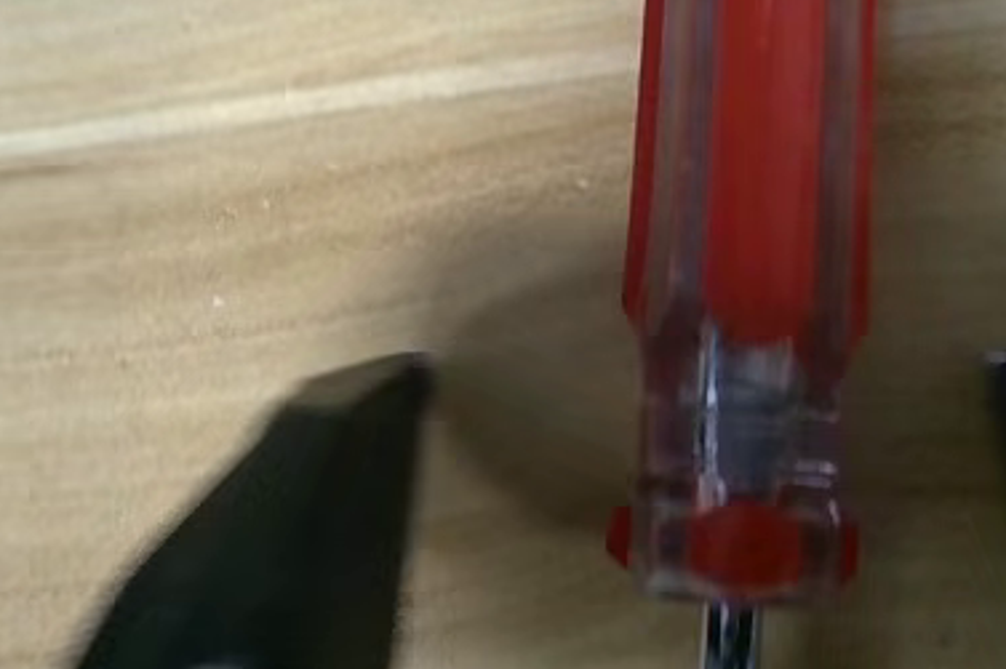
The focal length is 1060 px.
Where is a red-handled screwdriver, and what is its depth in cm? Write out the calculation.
Location: (745, 131)
Opposite edges: (623, 295), (868, 306)
Apparent size = sqrt((868 - 623)**2 + (306 - 295)**2) = 245 px
Real size ~ 2.3 cm
Depth = focal length * real size / apparent size = 1060 * 2.3 / 245 = 10.0 cm
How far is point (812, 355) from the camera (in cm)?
9.4
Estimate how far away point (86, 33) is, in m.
0.133
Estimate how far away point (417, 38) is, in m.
0.126
